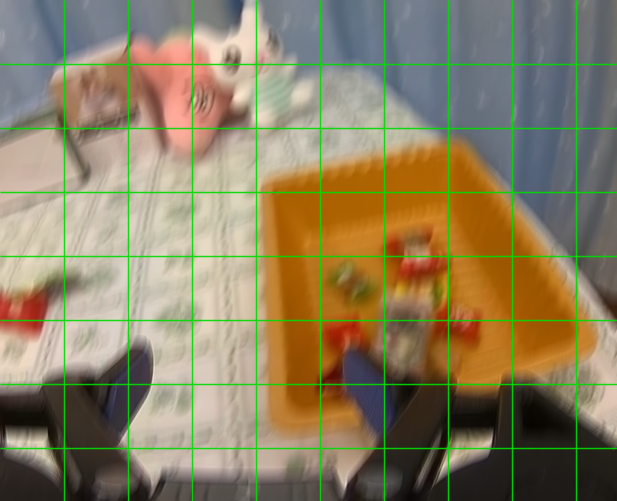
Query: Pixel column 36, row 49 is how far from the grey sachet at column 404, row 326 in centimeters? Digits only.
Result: 98.4
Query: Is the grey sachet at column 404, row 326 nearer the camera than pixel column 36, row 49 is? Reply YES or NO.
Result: YES
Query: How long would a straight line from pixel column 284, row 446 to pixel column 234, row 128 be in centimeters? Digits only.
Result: 52.8
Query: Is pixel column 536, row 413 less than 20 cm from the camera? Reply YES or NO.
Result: YES
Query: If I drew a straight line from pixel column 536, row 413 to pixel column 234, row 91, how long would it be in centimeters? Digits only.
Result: 67.6
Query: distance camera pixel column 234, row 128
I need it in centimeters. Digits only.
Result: 69.2
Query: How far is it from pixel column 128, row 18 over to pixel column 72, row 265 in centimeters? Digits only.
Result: 59.7
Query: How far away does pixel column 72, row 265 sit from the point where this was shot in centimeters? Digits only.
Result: 49.6
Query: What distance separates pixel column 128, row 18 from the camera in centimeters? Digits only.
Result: 79.6
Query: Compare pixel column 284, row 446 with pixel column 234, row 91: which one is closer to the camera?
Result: pixel column 284, row 446
